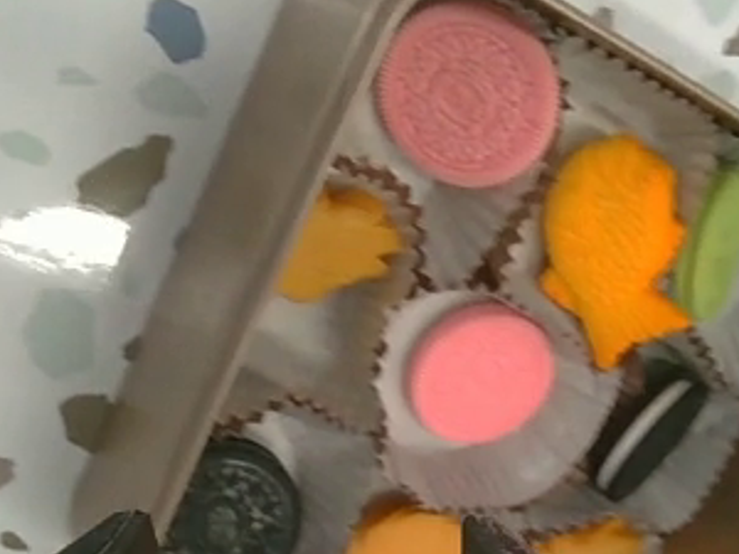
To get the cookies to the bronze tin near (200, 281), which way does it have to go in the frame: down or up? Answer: up
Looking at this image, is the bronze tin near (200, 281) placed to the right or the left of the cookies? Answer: left
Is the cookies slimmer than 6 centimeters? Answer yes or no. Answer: yes
